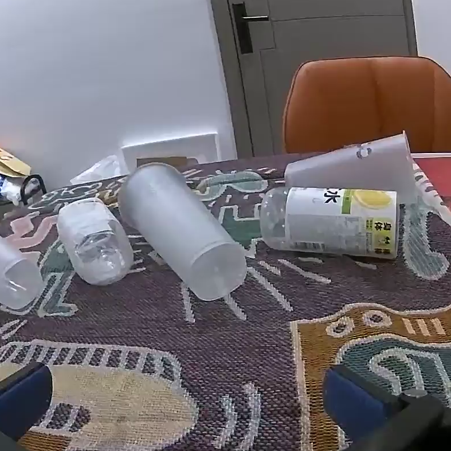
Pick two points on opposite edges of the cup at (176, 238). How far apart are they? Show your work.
Physical size ~ 6.3 cm
Opposite edges: (159, 255), (207, 209)
Size in the image = sqrt((207 - 159)**2 + (255 - 209)**2) = 66 px
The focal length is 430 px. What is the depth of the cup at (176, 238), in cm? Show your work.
Depth = focal length * physical size / size in the image = 430 * 6.3 / 66 = 41.0 cm
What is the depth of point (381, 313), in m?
0.288
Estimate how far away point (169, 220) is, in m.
0.383
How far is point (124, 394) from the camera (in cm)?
28.5
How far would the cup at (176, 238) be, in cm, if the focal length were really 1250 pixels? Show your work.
Depth = focal length * physical size / size in the image = 1250 * 6.3 / 66 = 119.3 cm
